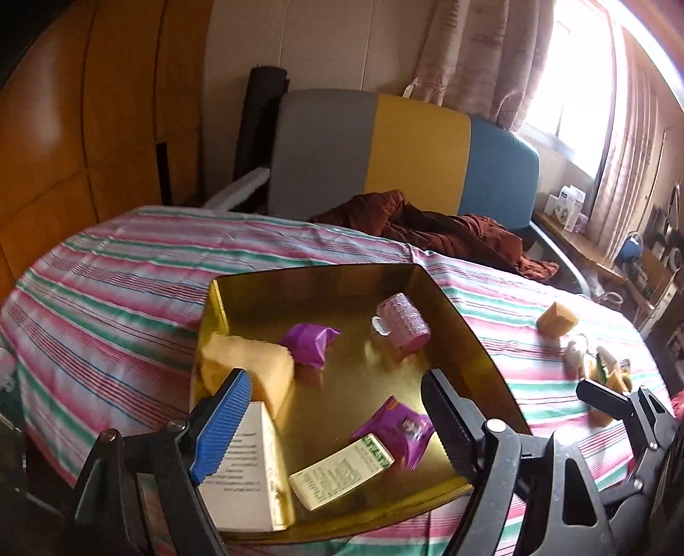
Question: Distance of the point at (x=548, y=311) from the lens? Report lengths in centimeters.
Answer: 36

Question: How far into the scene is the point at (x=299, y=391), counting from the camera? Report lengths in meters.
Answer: 0.25

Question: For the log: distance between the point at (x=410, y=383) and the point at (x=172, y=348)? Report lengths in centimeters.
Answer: 28

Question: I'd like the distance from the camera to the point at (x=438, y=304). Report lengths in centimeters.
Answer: 32

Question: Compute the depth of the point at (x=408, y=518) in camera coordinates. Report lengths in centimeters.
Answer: 12

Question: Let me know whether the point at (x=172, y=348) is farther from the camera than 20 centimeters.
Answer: yes

